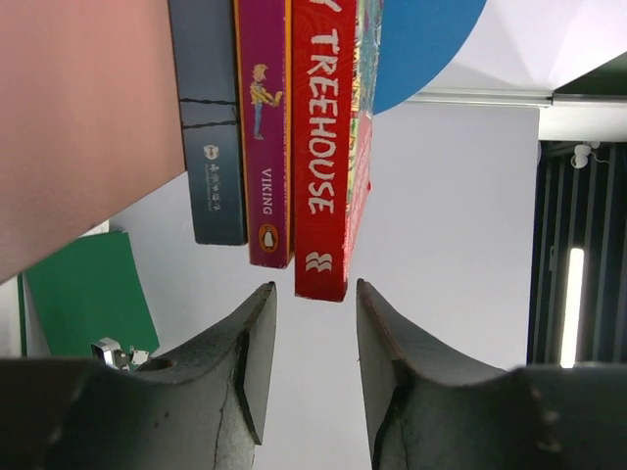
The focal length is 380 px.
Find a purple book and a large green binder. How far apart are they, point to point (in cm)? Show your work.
Purple book: pixel (262, 23), depth ≈ 9.2 cm
Large green binder: pixel (85, 288), depth ≈ 67.8 cm
Difference across the image ≈ 42.8 cm
Depth difference = 67.8 − 9.2 = 58.6 cm
Distance = √(difference across the image² + depth difference²) = √(42.8² + 58.6²) = 72.6 cm
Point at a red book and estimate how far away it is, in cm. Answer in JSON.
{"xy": [336, 38], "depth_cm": 9.3}
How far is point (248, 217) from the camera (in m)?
0.11
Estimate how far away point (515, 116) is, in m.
0.84
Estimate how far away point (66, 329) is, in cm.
60.7
